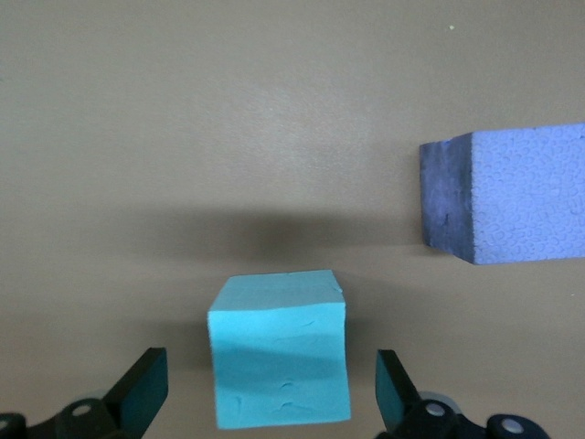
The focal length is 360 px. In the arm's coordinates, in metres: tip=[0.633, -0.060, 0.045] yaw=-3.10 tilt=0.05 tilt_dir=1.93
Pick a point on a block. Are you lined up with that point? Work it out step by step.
Block: pixel (277, 325)
Going straight down, the gripper lands at: (273, 357)
Gap right in the picture ≈ 0.003 m
Gap up in the picture ≈ 0.017 m
Picture right, in the arm's axes = (cos(yaw), sin(yaw)) = (cos(-3.10), sin(-3.10)) = (-0.999, -0.042)
Picture up, in the arm's axes = (-sin(yaw), cos(yaw)) = (0.042, -0.999)
Move = gap right · picture right + gap up · picture up = 0.003 · (-0.999, -0.042) + 0.017 · (0.042, -0.999) = (-0.002, -0.017) m
Goal = tip + move = (0.633, -0.060) + (-0.002, -0.017) = (0.631, -0.077) m
Length of the move = √((-0.002)² + (-0.017)²) = 0.017 m
Lined up (within 0.02 m)? 0.017 < 0.02, so yes
